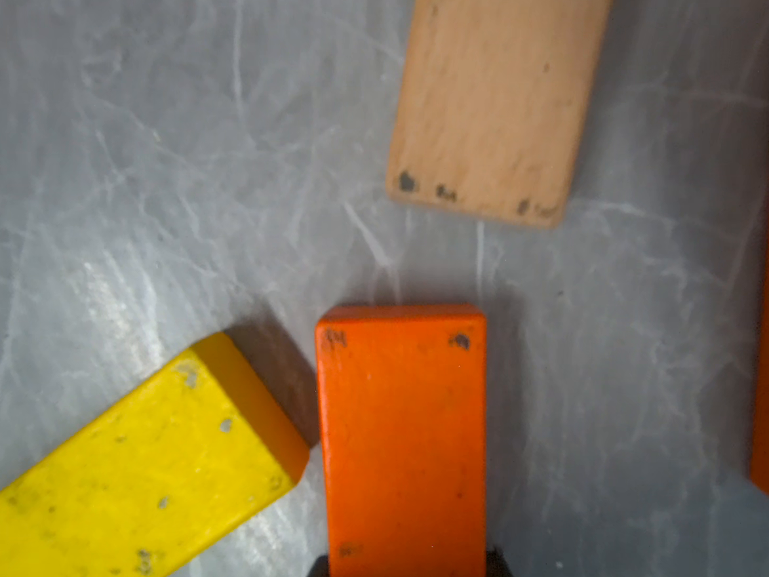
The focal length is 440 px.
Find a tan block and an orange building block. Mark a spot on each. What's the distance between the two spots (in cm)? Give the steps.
Tan block: pixel (500, 80), depth ~ 6.7 cm
Orange building block: pixel (402, 433), depth ~ 7.6 cm
Offset across the image ~ 5.4 cm
Depth offset = 7.6 - 6.7 = 0.9 cm
Total distance = sqrt(offset across the image**2 + depth offset**2) = sqrt(5.4**2 + 0.9**2) = 5.5 cm
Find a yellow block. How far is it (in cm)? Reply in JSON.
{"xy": [69, 531], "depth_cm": 8.0}
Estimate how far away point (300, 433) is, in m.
0.092
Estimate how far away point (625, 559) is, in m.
0.098
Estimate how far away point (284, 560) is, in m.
0.097
